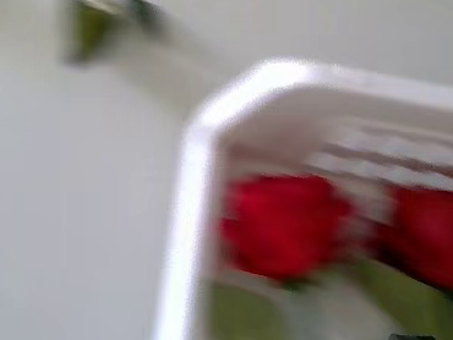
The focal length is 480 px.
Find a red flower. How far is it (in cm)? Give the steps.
Position in the image: (284, 228)
Opposite edges: (222, 228), (339, 228)
Span in pixels = 339 - 222 = 117 px
Physical span ~ 7.4 cm
Distance from the camera = focal length * physical span / span in pixels = 480 * 7.4 / 117 = 30.4 cm
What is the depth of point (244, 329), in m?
0.304
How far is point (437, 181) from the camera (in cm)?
30.7
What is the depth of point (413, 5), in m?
0.420
